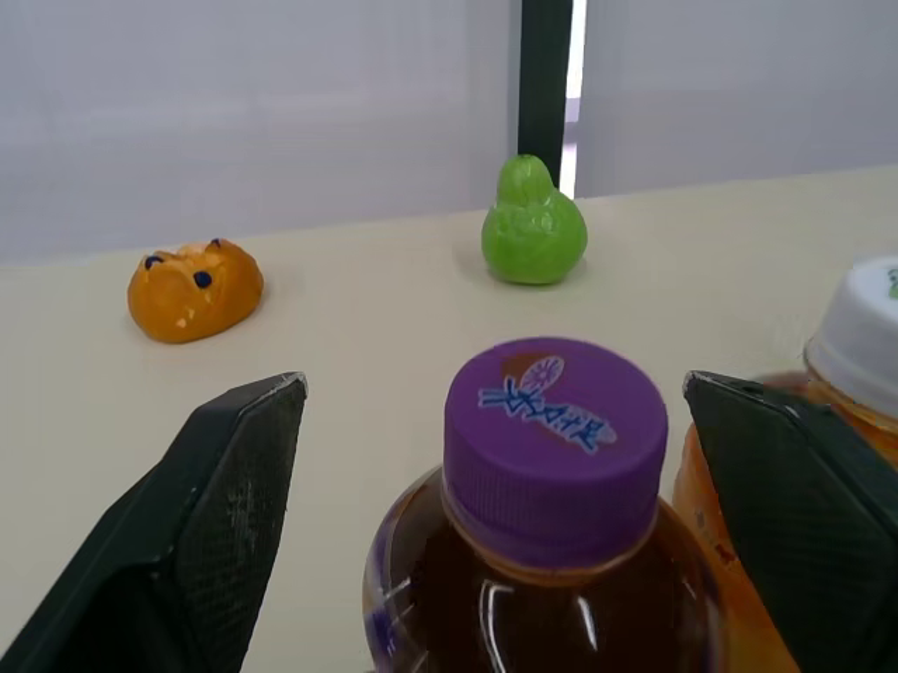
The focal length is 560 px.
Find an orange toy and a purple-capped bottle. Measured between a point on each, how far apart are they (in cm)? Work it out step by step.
Orange toy: pixel (194, 293), depth: about 34.2 cm
Purple-capped bottle: pixel (535, 554), depth: about 6.9 cm
Offset in the image plane: about 17.8 cm
Depth offset = 34.2 - 6.9 = 27.3 cm
Total distance = sqrt(offset in the image plane^2 + depth offset^2) = sqrt(17.8^2 + 27.3^2) = 32.6 cm
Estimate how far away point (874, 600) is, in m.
0.060
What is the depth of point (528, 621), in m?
0.073
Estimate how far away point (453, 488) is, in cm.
7.0
